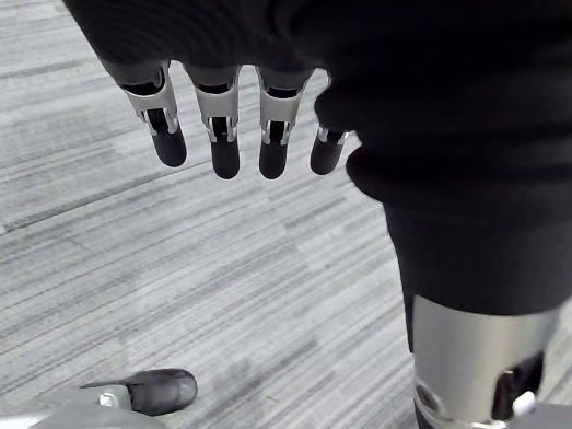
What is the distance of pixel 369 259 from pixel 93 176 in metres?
0.614

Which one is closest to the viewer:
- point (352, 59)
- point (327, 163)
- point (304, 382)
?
point (352, 59)

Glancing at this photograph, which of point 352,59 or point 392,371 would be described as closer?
point 352,59

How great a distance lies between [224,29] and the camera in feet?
0.212

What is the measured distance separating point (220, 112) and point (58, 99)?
67.6cm

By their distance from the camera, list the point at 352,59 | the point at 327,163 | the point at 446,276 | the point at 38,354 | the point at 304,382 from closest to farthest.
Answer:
the point at 352,59 < the point at 446,276 < the point at 327,163 < the point at 38,354 < the point at 304,382

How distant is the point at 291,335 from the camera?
659mm

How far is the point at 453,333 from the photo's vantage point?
0.277ft

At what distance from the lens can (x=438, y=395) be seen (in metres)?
0.102

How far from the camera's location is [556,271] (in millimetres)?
66

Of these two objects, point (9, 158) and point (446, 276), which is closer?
point (446, 276)

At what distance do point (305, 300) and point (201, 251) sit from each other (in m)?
0.240

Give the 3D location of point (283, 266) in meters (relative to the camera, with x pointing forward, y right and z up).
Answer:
(0.706, -0.006, -0.112)

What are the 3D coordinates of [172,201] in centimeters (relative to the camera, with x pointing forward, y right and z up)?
(66.8, -23.1, 2.5)

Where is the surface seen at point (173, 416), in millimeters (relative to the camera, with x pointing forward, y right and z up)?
(546, -188, -337)

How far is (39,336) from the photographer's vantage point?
52.0 centimetres

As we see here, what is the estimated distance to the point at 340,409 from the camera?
0.638m

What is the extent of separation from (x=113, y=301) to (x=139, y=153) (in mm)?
295

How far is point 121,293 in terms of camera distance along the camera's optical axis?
58.1 centimetres

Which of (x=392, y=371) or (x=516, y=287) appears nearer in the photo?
(x=516, y=287)

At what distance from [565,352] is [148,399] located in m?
1.082

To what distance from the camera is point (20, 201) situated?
1.878 ft

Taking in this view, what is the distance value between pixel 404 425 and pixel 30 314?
0.719 m
